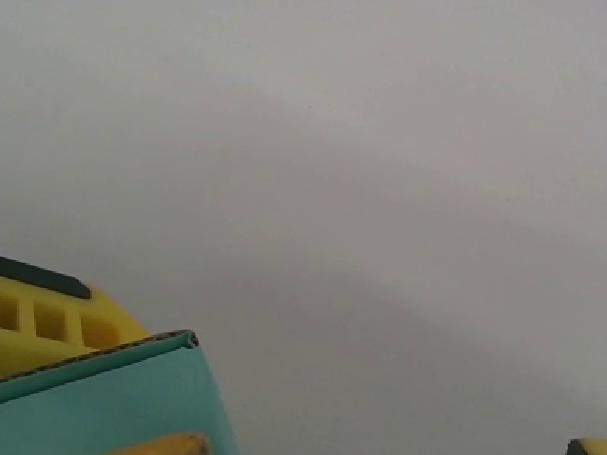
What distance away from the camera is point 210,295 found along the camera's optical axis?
0.244 m

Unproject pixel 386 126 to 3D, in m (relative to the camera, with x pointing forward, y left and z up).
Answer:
(0.286, -0.040, 0.047)

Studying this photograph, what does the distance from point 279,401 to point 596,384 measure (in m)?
0.111

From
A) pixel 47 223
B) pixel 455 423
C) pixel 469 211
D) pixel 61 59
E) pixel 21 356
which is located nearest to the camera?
pixel 21 356

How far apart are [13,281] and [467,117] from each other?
205mm

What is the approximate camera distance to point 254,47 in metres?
0.334

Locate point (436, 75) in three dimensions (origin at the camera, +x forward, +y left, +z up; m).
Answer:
(0.303, -0.067, 0.077)

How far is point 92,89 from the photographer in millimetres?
330

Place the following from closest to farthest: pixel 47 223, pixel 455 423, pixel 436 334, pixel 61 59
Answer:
pixel 455 423, pixel 436 334, pixel 47 223, pixel 61 59

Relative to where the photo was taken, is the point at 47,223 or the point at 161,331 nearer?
the point at 161,331

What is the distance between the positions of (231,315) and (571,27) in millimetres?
234

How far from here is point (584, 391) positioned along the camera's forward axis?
0.646ft

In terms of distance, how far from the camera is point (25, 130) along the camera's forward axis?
0.318 m

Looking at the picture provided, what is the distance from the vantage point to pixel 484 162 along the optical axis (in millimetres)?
264

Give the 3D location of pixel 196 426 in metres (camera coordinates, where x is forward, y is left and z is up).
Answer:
(0.103, 0.017, -0.033)

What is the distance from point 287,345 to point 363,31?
0.613ft

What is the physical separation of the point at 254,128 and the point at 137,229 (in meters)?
0.073

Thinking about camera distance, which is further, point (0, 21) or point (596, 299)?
point (0, 21)

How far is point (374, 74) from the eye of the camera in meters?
0.309

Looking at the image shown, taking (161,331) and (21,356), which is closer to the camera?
(21,356)

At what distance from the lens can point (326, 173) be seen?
0.896ft

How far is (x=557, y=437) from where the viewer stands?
19.0 cm

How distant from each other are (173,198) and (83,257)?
4.4 cm
